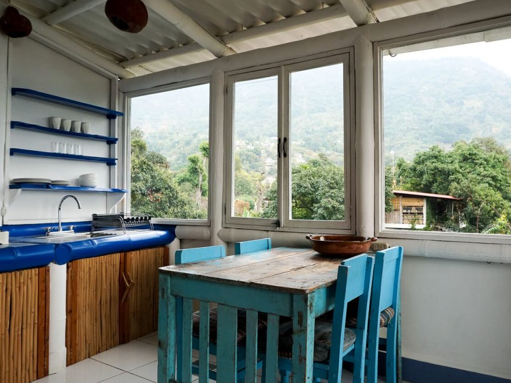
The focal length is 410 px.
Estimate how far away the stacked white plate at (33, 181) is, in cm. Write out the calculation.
Edge pixels: (10, 181), (51, 181)
Physical size ≈ 35.0 cm
Apparent size = 51 − 10 = 41 px
Depth = focal length × physical size ÷ apparent size = 410 × 35.0 ÷ 41 = 350.0 cm
